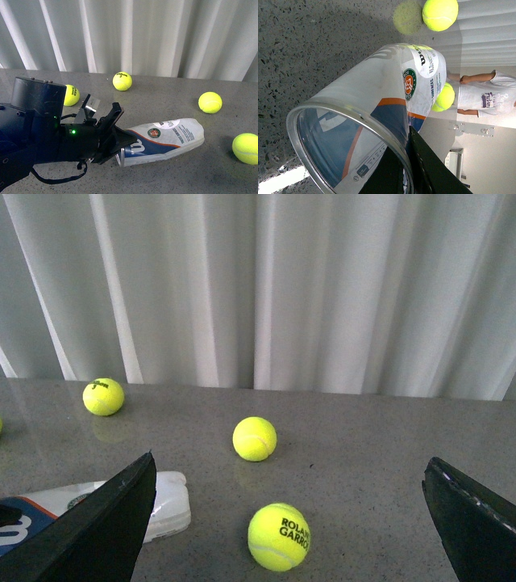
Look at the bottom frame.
> The ball at pixel column 278, row 537 - up or down from the gripper's centerline in the wrist image?
[A] up [B] down
B
> tcp to the ball at pixel column 278, row 537 along the approach axis, how far
[A] 498 mm [B] 972 mm [C] 256 mm [D] 131 mm
D
